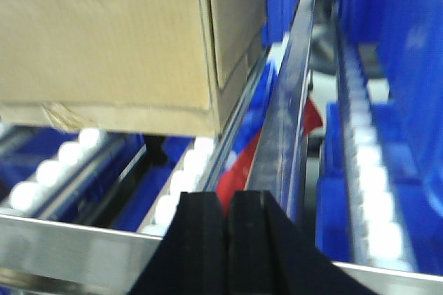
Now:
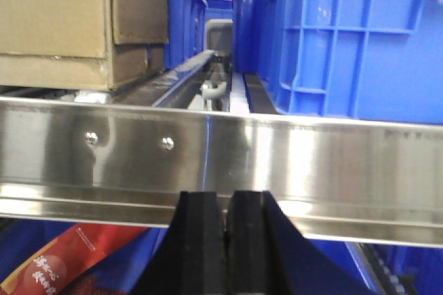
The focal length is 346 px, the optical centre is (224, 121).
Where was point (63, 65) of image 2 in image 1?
[168, 114]
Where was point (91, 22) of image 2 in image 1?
[193, 72]
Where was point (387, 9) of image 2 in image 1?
out of view
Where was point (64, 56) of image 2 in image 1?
[168, 105]
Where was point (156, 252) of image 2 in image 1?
on the gripper
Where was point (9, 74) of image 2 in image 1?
[117, 121]
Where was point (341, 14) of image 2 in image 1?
out of view
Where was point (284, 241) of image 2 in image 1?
on the gripper
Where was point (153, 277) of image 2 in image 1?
on the gripper
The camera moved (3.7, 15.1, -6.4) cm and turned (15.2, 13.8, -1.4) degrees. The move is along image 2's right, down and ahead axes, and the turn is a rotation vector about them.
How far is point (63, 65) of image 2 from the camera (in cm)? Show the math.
In image 1: (168, 114)
Lens distortion: small
With the camera's turn undone = (168, 114) rotated by (-15.2, -13.8, 1.4) degrees = (72, 208)
Shift in y = 208 - 65 = 143 px
Pixels from centre = 208 - 121 = 87 px
Depth = (focal length · move down - pixels from centre · move ahead) / shift = (346 · 15.1 - 87 · (-6.4)) / 143 = (5224.6 - (-556.8)) / 143 = 5781.4 / 143 = 40.4 cm
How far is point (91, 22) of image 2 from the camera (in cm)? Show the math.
In image 1: (193, 72)
Lens distortion: small
With the camera's turn undone = (193, 72) rotated by (-15.2, -13.8, 1.4) degrees = (105, 163)
Shift in y = 163 - 22 = 141 px
Pixels from centre = 163 - 121 = 42 px
Depth = (focal length · move down - pixels from centre · move ahead) / shift = (346 · 15.1 - 42 · (-6.4)) / 141 = (5224.6 - (-268.8)) / 141 = 5493.4 / 141 = 39.0 cm
